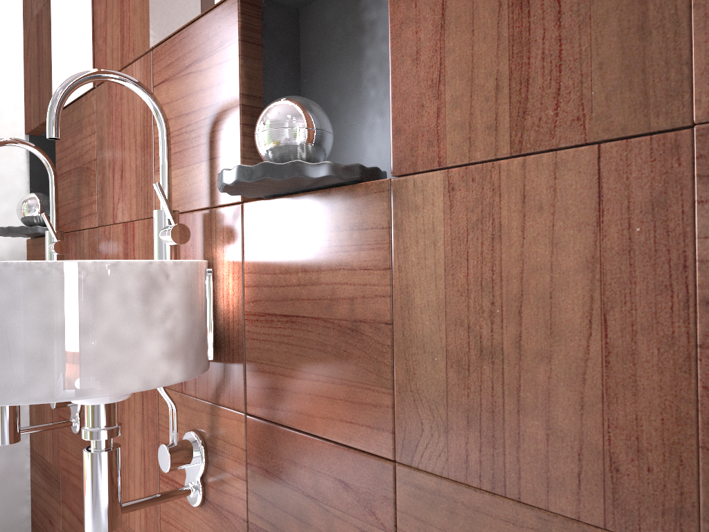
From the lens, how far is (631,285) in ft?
1.59

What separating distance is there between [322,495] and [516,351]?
1.19ft

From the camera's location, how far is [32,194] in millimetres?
1716

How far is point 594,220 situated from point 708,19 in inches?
6.4

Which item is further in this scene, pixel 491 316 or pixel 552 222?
pixel 491 316

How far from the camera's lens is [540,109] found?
1.78 ft

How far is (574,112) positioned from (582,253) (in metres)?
0.12

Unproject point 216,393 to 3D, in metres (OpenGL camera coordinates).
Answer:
(-0.22, -0.20, -0.99)

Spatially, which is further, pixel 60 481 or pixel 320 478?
pixel 60 481

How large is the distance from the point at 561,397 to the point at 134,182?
3.21 ft

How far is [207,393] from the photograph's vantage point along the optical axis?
3.32 feet

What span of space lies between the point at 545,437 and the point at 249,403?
0.50 m

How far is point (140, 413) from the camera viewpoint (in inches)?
48.3

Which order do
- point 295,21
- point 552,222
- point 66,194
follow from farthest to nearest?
point 66,194, point 295,21, point 552,222

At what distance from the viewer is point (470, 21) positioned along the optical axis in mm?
599

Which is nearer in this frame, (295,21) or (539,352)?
(539,352)

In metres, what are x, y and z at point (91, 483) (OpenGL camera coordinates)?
(-0.39, -0.32, -0.91)

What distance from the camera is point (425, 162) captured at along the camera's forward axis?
2.12ft

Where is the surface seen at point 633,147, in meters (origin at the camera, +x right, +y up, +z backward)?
(0.22, 0.09, -0.48)

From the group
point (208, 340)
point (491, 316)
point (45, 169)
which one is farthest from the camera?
point (45, 169)

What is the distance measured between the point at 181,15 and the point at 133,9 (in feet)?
0.75

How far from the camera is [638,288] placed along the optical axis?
48 centimetres

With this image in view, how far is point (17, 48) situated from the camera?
6.11ft
